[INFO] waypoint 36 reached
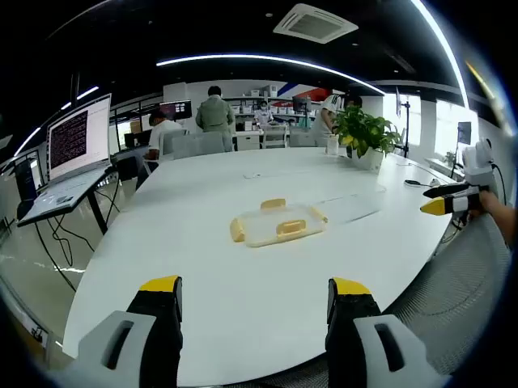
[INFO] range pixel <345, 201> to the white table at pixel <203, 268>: 405 millimeters
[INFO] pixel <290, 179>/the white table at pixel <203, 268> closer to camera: the white table at pixel <203, 268>
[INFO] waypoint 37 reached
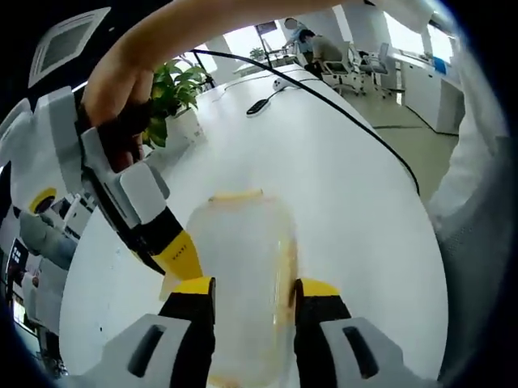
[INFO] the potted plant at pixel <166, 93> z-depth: 349 millimeters
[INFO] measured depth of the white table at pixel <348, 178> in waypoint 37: 230 millimeters
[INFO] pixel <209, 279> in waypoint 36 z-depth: 233 millimeters
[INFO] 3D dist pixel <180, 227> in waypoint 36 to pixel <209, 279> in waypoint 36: 171 millimeters
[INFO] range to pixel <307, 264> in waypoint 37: 179 millimeters
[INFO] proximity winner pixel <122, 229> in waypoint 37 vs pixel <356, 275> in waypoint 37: pixel <122, 229> in waypoint 37
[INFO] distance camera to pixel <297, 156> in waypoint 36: 989 millimeters
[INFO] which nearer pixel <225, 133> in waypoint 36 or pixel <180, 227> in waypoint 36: pixel <180, 227> in waypoint 36
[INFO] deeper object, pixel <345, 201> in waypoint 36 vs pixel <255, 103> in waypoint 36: pixel <255, 103> in waypoint 36
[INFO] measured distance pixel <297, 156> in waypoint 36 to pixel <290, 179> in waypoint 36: 437 millimeters
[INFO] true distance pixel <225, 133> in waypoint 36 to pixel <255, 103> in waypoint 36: 3605 millimeters
